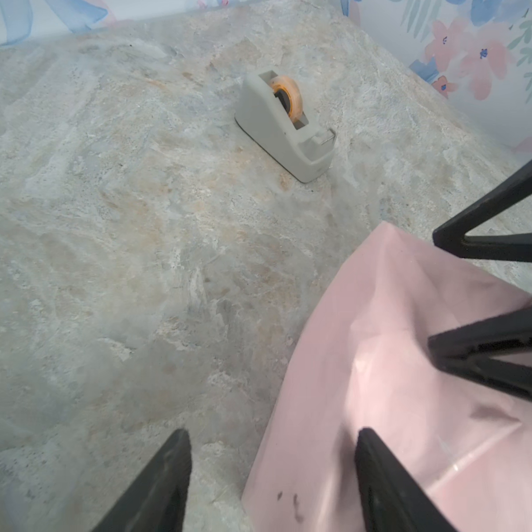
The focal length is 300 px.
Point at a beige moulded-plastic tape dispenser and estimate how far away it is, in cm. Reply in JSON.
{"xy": [275, 117], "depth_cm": 30.9}
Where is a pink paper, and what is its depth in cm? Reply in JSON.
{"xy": [464, 436], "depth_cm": 10.5}
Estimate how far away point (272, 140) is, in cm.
32.5
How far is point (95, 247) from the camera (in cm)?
24.2
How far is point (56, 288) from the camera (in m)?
0.221
